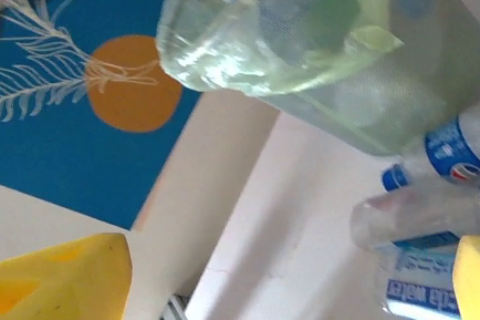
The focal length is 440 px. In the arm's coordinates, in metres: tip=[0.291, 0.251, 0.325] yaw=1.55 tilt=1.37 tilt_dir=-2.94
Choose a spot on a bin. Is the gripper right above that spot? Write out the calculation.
Bin: at (322, 45)
Going straight down, the gripper lands: below the image
Gap right in the image ~ -0.071 m
Gap up in the image ~ 0.233 m
Image right, in the arm's axes = (cos(yaw), sin(yaw)) = (cos(1.55), sin(1.55)) = (0.021, 1.000)
Image up, in the arm's axes = (-sin(yaw), cos(yaw)) = (-1.000, 0.021)
Move = gap right * image right + gap up * image up = -0.071 * (0.021, 1.000) + 0.233 * (-1.000, 0.021) = (-0.234, -0.066) m
Target = tip + move = (0.291, 0.251) + (-0.234, -0.066) = (0.057, 0.185) m
Distance to move = sqrt((-0.234)**2 + (-0.066)**2) = 0.243 m
Lined up (within 0.02 m)? 0.243 >= 0.02, so no
